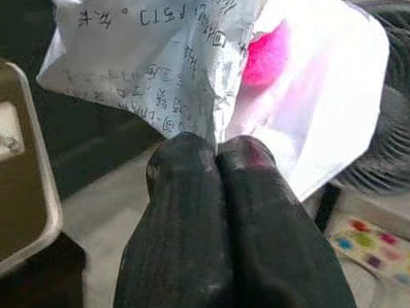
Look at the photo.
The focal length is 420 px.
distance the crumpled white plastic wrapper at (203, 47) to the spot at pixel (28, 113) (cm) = 34
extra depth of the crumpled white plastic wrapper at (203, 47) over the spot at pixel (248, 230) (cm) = 5
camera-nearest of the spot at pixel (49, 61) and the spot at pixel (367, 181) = spot at pixel (49, 61)
